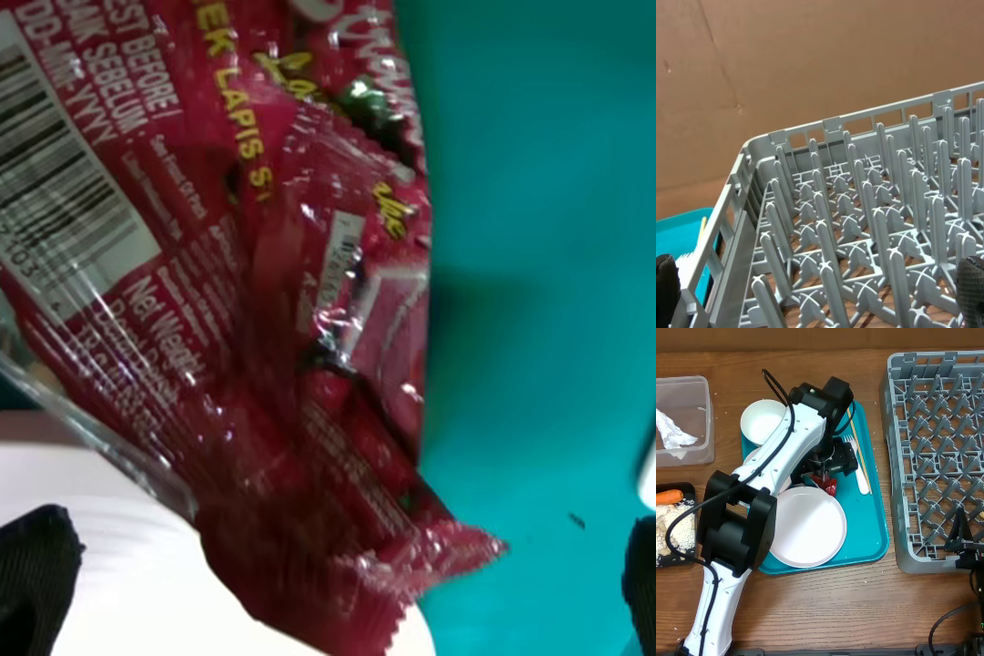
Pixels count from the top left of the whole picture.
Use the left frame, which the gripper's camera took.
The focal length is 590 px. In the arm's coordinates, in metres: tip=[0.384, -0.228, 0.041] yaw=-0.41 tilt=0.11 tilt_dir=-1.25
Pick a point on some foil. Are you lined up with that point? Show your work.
Foil: at (261, 347)
Spot straight below the gripper: (346, 519)
Offset right in the picture ≈ -0.013 m
Offset up in the picture ≈ 0.027 m
Picture right, in the arm's axes = (cos(yaw), sin(yaw)) = (cos(-0.41), sin(-0.41)) = (0.917, -0.399)
Picture up, in the arm's axes = (-sin(yaw), cos(yaw)) = (0.399, 0.917)
Move = offset right × picture right + offset up × picture up = -0.013 × (0.917, -0.399) + 0.027 × (0.399, 0.917) = (-0.001, 0.030) m
Goal = tip + move = (0.384, -0.228) + (-0.001, 0.030) = (0.383, -0.198) m
Length of the move = √((-0.001)² + 0.030²) = 0.030 m
Lined up (within 0.02 m)? 0.030 ≥ 0.02, so no
